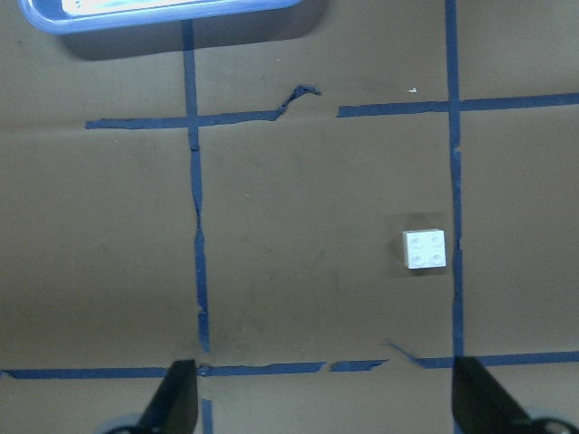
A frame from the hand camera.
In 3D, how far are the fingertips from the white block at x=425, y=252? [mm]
233
